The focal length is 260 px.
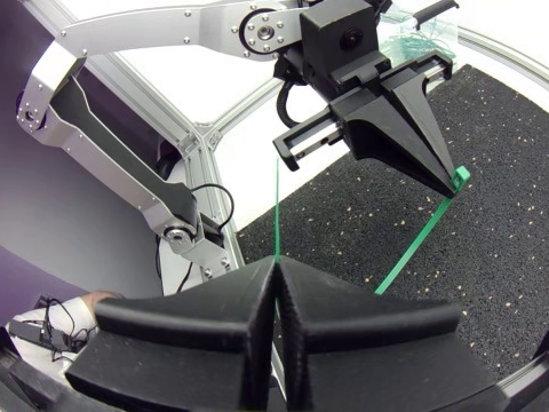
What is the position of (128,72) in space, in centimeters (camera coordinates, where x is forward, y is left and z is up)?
(49.7, 35.7, 31.8)

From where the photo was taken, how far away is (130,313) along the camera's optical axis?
0.128 ft

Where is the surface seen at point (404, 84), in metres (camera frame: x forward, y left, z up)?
(0.141, -0.085, 0.079)

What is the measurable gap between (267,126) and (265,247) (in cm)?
32.4

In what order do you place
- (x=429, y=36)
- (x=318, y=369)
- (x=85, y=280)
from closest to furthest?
1. (x=318, y=369)
2. (x=429, y=36)
3. (x=85, y=280)

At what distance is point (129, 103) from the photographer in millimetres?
548

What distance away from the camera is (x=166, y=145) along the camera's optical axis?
89.2 centimetres

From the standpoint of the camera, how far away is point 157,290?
1.553 m

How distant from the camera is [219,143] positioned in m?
0.699

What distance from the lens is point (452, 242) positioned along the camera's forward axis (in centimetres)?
27.0

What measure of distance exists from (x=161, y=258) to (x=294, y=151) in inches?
20.87

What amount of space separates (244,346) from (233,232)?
1.459ft

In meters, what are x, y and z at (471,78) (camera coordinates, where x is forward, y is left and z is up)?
(0.344, -0.377, 0.238)

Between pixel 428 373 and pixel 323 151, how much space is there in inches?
18.18

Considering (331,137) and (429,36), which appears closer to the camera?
(331,137)

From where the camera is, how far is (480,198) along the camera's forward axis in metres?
0.267

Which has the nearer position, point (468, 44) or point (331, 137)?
point (331, 137)

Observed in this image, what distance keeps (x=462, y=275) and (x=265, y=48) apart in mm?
319

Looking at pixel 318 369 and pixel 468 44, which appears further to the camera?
pixel 468 44

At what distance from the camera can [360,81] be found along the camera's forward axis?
154 millimetres

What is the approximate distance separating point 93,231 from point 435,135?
168.7 cm

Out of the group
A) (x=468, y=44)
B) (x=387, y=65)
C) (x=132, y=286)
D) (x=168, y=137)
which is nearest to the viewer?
(x=387, y=65)

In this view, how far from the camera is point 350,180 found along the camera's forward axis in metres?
0.401
